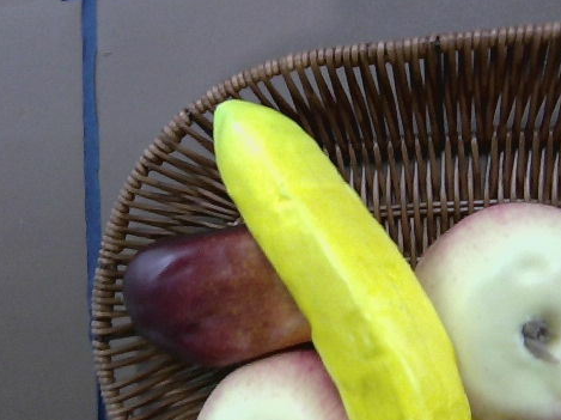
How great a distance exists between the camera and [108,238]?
0.840 feet

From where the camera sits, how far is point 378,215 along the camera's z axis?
0.25m

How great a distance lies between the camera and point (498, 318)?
0.17 meters

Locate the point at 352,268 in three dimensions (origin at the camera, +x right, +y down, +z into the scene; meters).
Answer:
(0.023, 0.018, 0.172)

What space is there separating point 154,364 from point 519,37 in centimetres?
21.6

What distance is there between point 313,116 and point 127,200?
9.2cm

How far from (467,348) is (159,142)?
0.502 feet

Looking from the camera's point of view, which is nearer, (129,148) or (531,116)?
(531,116)

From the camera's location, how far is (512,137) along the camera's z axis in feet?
0.77

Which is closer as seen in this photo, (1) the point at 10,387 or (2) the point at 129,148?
(2) the point at 129,148

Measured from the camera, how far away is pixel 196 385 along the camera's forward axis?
0.28 meters

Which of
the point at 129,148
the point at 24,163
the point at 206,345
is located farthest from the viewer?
the point at 24,163

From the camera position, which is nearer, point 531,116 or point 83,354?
point 531,116

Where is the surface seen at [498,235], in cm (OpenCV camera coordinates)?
(7.3, 0.8, 18.0)

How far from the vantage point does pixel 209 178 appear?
0.27 m

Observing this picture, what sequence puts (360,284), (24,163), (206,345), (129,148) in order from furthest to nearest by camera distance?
(24,163), (129,148), (206,345), (360,284)

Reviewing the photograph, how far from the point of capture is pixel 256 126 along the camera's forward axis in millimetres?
200

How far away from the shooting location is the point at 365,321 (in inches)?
6.53

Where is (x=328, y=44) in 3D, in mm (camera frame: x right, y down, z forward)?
(23, -81, 270)

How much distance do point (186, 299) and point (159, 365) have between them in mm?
66

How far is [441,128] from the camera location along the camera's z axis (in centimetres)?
23.9

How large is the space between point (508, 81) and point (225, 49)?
14.3cm

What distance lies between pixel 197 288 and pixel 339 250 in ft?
0.24
